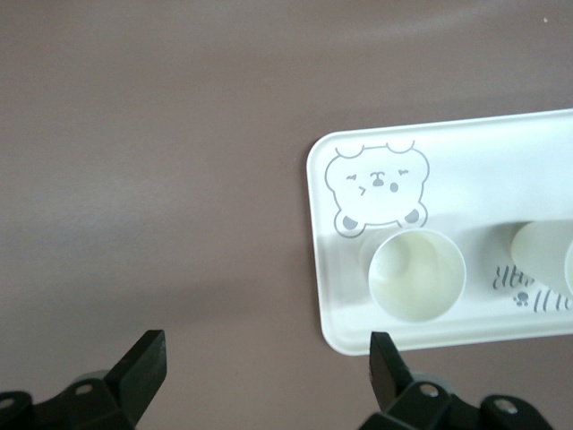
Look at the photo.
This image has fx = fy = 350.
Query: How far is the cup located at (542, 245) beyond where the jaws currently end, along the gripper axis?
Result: Around 139 millimeters
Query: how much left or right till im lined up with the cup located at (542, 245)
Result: 231 millimeters to the right
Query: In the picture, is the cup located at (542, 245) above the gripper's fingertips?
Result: Yes
